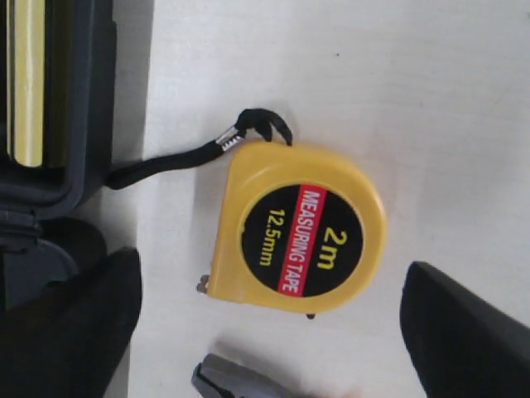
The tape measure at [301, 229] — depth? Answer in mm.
Estimated at 135 mm.
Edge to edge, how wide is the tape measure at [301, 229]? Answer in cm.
Somewhere near 5.5 cm.
